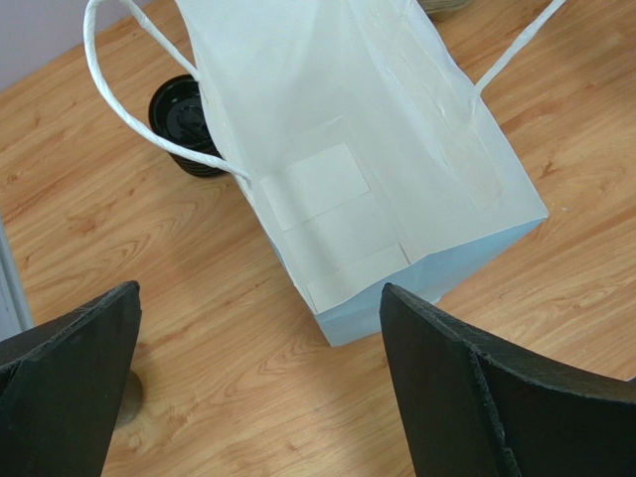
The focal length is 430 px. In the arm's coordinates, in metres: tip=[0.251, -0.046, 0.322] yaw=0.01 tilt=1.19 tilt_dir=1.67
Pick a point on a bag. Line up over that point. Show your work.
Bag: at (351, 164)
Spot straight below the gripper: (323, 349)
Offset right in the image ≈ 0.038 m
Offset up in the image ≈ 0.206 m
Image right, in the arm's axes = (cos(yaw), sin(yaw)) = (cos(0.01), sin(0.01)) = (1.000, 0.010)
Image up, in the arm's axes = (-sin(yaw), cos(yaw)) = (-0.010, 1.000)
Move = offset right * image right + offset up * image up = 0.038 * (1.000, 0.010) + 0.206 * (-0.010, 1.000) = (0.036, 0.206) m
Goal = tip + move = (0.251, -0.046) + (0.036, 0.206) = (0.287, 0.160) m
Distance to move = sqrt(0.036^2 + 0.206^2) = 0.209 m
Lined up to begin with (within 0.02 m)? 0.209 >= 0.02, so no
